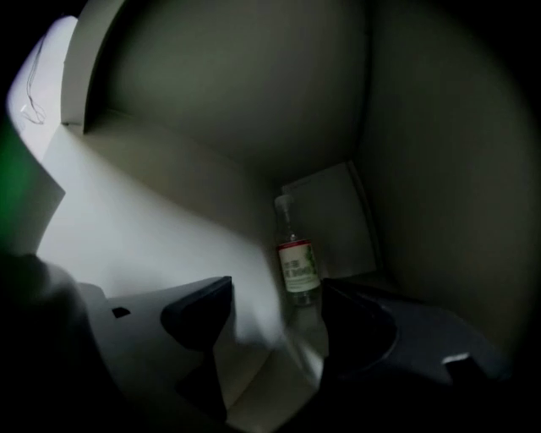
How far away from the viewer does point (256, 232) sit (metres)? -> 0.201
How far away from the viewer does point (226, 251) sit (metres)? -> 0.138
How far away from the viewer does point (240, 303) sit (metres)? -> 0.129
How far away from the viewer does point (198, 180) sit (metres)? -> 0.128
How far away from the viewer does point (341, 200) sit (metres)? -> 0.298
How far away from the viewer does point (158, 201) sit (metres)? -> 0.085
